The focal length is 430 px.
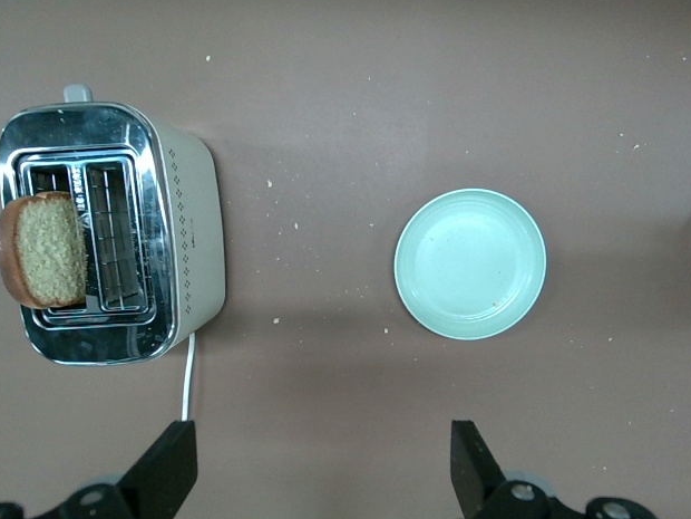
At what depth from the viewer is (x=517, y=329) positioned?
586 mm

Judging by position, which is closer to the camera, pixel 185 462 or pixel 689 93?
pixel 185 462

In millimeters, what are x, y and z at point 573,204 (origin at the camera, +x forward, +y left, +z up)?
(566, -303, 72)

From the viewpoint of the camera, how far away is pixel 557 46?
0.55 metres

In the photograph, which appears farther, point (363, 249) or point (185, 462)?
point (363, 249)

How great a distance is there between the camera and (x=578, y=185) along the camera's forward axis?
1.848ft

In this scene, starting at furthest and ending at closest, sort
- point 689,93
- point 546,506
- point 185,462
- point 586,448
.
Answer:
1. point 586,448
2. point 689,93
3. point 185,462
4. point 546,506

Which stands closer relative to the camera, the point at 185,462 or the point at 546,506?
the point at 546,506

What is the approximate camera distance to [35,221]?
1.240 ft

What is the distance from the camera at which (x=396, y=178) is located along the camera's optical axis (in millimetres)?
568

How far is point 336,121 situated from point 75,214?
318 mm

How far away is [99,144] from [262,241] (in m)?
0.23

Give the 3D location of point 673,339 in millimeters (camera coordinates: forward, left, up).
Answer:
(583, -454, -111)

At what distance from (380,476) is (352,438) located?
0.07 metres

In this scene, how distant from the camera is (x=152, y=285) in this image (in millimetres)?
408

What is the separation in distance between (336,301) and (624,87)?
466 mm

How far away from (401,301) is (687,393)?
0.42 meters

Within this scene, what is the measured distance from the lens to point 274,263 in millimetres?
583

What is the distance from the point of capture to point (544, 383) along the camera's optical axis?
23.36 inches

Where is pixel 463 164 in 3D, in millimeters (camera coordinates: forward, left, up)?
(564, -154, 124)

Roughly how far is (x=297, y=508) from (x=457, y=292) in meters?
0.39

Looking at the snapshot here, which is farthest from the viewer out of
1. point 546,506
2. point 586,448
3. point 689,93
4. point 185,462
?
point 586,448

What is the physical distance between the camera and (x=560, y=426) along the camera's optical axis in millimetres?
600
